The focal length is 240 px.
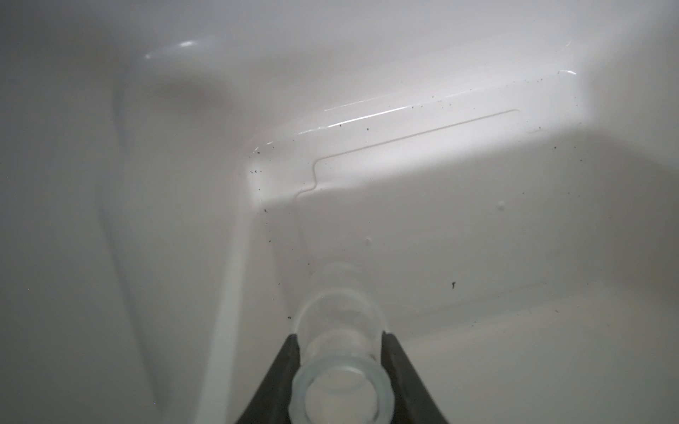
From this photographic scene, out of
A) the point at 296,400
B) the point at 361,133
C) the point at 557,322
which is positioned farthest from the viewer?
the point at 557,322

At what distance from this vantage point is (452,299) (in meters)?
0.202

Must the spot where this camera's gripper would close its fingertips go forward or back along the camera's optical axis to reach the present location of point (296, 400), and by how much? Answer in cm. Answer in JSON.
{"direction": "back", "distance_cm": 2.1}

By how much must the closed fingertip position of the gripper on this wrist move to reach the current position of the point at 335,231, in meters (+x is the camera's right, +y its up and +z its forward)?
(-0.003, 0.036, 0.098)

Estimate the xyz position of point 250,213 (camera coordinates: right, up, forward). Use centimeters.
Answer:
(-6.9, -0.1, 18.4)

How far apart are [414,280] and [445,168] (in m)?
0.089

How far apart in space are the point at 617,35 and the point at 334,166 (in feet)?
0.658

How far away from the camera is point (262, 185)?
0.612 ft

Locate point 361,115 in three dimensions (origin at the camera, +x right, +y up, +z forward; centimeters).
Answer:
(1.7, 6.9, 18.3)

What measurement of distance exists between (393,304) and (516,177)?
0.141 m

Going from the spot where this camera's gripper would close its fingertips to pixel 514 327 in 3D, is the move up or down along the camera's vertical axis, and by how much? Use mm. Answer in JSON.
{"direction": "down", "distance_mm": 42}

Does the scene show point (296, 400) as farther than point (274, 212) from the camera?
No

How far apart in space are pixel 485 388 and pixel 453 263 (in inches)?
4.35

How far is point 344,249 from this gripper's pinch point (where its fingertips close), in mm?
102

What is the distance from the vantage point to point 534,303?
0.205m

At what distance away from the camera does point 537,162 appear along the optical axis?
195 mm

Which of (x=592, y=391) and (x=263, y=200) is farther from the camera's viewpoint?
(x=592, y=391)

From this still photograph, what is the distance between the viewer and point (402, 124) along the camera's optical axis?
7.36 inches

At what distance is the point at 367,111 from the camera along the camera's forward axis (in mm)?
181

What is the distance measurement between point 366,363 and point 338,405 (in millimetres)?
18

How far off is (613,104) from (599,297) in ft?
0.488

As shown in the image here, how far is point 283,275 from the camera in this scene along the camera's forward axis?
0.194 m

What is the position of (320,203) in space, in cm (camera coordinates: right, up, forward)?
(-1.5, 0.7, 19.0)

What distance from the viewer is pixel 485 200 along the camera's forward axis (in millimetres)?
196

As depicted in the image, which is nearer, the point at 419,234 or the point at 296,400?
the point at 296,400

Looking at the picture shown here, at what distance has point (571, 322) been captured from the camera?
0.207 m

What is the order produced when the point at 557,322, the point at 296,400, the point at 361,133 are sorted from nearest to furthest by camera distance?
1. the point at 296,400
2. the point at 361,133
3. the point at 557,322
